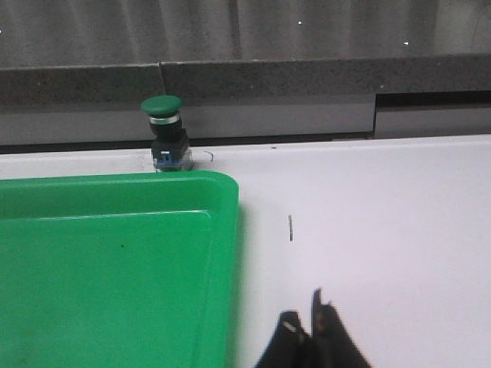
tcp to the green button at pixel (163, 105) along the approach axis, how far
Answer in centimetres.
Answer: roughly 34.7 centimetres
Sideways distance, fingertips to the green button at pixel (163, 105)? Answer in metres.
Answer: left by 0.133 metres
